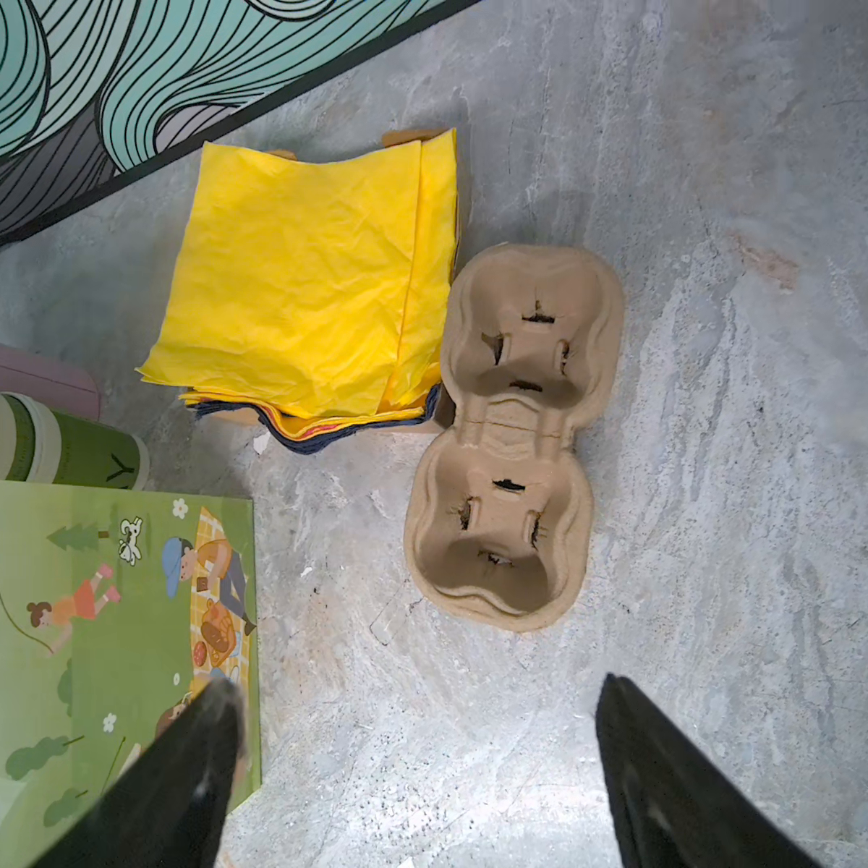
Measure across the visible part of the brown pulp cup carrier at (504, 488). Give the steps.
True size ≈ 21.1 cm
Endpoints: (484, 621), (541, 247)
Size in the image = √((541 - 484)² + (621 - 247)²) = 378 px
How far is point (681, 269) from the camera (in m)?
0.353
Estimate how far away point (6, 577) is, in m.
0.230
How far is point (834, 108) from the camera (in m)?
0.343
